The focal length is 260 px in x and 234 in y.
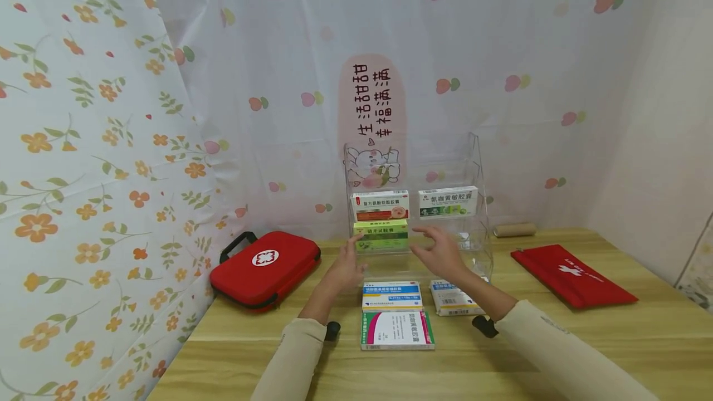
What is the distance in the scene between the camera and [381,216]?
62.7 centimetres

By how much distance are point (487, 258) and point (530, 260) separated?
134 mm

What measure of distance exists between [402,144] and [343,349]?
51.2cm

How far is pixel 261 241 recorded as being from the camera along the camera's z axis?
746 mm

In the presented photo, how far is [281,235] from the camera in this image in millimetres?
756

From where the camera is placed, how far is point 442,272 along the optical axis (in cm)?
46.8

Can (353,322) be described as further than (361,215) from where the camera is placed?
No

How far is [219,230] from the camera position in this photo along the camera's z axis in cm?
67.6

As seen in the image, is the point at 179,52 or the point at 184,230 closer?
the point at 179,52

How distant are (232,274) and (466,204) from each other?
0.579m

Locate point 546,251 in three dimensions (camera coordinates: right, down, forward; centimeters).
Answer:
(48.6, 13.9, 65.4)

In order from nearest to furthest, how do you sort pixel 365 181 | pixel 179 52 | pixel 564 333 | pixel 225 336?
pixel 564 333 → pixel 179 52 → pixel 225 336 → pixel 365 181

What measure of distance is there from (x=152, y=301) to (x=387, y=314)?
0.447 meters

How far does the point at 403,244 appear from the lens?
0.622m

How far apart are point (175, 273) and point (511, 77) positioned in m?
0.839

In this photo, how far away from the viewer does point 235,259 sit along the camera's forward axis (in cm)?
68.3

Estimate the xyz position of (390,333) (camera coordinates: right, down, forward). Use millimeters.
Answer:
(70, 273, 487)

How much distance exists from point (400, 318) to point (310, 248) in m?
0.292

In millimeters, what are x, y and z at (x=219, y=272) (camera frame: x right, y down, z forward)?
(-326, 192, 639)

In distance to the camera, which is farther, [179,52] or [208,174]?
[208,174]

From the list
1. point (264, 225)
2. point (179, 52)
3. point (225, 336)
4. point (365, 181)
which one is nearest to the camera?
point (179, 52)

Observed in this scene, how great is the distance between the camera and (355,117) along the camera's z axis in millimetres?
618

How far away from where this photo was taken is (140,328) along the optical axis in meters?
0.462
